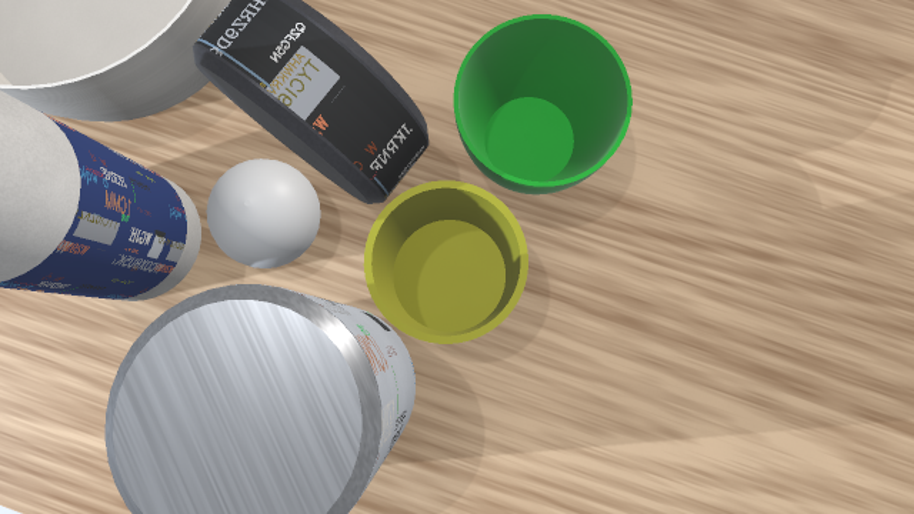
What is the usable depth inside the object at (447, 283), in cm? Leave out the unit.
5
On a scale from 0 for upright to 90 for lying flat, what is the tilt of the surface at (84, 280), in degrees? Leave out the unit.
0
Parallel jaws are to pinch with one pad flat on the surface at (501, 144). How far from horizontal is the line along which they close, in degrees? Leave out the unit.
90
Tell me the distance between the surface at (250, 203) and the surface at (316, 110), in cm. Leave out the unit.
5
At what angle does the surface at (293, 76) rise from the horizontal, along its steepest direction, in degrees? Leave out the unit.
10
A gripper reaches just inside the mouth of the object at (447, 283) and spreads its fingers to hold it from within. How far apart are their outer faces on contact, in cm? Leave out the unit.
5
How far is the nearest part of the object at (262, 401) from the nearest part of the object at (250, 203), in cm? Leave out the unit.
2
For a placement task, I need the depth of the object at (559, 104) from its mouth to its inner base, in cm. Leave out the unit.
5
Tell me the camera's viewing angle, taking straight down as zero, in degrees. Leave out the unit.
7
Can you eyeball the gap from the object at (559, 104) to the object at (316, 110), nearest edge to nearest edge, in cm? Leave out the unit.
1
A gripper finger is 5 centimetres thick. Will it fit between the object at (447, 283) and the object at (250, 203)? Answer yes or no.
No.
